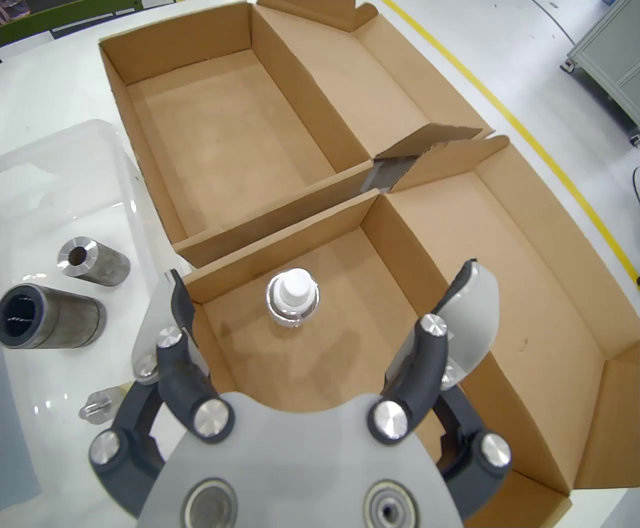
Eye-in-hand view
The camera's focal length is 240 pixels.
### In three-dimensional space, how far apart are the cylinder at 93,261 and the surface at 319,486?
0.255 meters

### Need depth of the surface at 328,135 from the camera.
0.292 meters

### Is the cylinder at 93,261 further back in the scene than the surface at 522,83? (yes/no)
no

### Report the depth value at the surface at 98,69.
0.339 meters

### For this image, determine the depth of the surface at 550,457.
0.172 meters

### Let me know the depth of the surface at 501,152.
0.312 meters

